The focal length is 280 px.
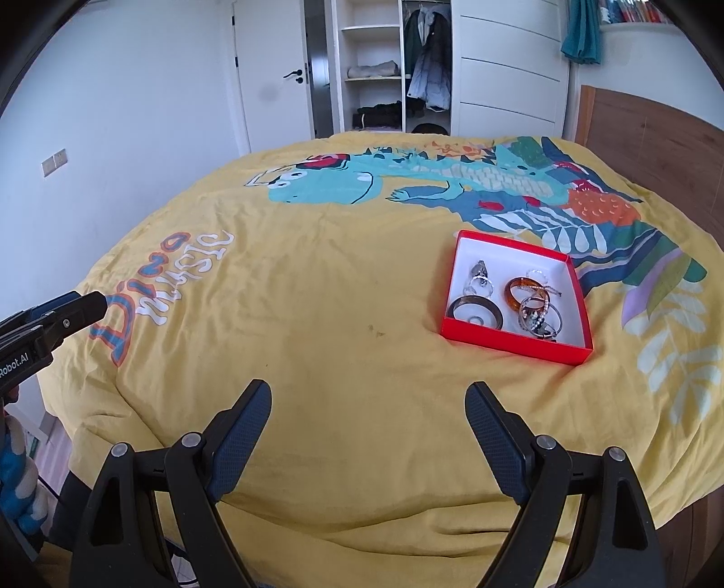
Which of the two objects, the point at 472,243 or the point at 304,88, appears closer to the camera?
the point at 472,243

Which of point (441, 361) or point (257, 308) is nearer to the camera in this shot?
point (441, 361)

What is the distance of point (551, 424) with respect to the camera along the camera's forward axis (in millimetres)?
234

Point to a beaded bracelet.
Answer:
(538,317)

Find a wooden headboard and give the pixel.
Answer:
(651,135)

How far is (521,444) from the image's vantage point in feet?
0.221

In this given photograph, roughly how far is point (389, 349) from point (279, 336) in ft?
0.460

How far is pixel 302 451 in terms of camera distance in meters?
0.238

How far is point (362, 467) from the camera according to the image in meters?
0.227

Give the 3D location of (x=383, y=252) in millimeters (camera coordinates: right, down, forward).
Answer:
(26, -94, 460)

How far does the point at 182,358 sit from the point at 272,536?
255 mm

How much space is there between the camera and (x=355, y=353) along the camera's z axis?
321 millimetres

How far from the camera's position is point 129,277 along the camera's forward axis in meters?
0.465

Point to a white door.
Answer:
[270,77]

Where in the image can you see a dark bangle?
(474, 311)

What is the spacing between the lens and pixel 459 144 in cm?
102.2

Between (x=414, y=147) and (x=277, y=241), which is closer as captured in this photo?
(x=277, y=241)

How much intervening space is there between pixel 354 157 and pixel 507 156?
0.617 m

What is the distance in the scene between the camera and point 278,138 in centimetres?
188.2

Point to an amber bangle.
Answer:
[521,290]

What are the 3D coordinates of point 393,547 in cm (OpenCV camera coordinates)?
(2.1, 19.9, 16.8)

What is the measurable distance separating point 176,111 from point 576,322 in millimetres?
2427

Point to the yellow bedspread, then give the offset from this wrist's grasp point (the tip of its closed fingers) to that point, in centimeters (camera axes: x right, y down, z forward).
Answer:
(293,317), offset (-10.2, -2.4, 23.8)
